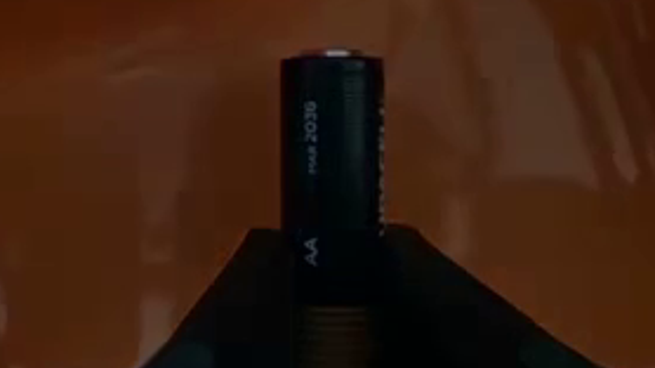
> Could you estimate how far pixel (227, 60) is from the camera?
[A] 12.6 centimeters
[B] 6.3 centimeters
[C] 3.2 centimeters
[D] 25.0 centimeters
A
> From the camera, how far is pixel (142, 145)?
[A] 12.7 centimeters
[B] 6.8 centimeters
A
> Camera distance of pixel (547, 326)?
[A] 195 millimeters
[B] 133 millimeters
B
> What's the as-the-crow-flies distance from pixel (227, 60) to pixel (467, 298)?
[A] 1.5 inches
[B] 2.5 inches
B
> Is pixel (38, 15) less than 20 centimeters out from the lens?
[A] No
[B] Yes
B
